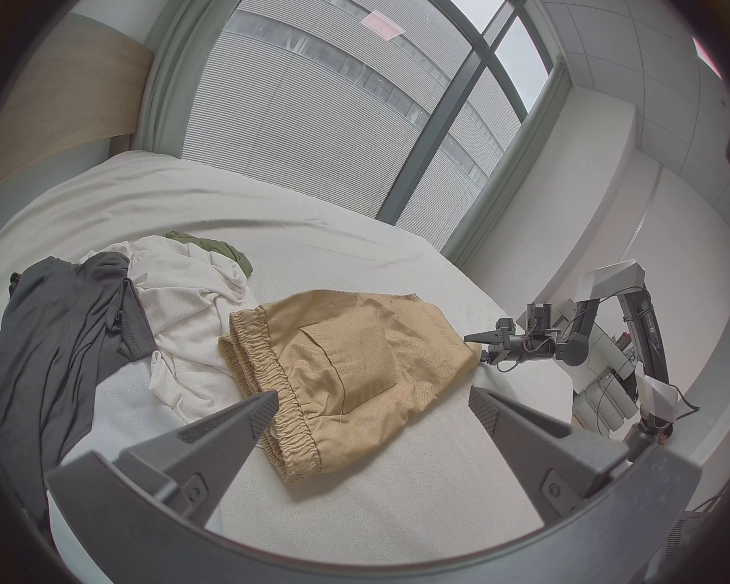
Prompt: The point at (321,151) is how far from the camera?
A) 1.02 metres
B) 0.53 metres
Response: A

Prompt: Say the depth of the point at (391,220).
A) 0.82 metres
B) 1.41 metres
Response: B

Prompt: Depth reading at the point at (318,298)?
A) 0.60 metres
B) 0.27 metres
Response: B

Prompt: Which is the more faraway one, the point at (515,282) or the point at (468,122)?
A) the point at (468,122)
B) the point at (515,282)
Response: B

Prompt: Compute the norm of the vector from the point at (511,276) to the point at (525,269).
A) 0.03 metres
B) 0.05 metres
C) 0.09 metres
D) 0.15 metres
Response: D

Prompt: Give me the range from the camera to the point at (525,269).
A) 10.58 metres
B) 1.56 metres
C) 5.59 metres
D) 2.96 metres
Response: B

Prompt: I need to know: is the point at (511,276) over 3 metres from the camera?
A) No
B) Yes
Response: A

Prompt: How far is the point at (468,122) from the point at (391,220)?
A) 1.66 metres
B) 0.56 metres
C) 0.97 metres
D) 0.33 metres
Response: C

